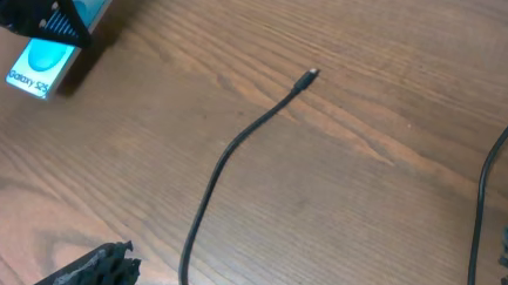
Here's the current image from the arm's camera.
What is the projected distance from the fingertips to the phone along the approach direction in inches? Roughly is fine. Approximately 13 inches.
Which side of the fingers is the phone on, and how far over in inches? Roughly is fine. Left by 11 inches.
